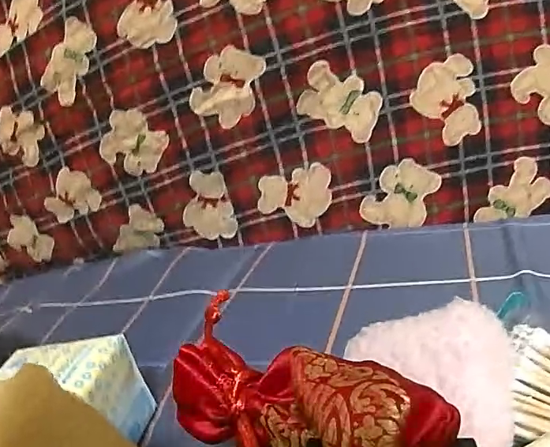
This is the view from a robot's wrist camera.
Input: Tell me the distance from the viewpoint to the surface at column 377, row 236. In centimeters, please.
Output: approx. 42.0 cm
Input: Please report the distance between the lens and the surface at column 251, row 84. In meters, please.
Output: approx. 0.413 m
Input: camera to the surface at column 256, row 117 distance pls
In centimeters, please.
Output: approx. 42.5 cm
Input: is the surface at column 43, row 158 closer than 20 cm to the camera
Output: no
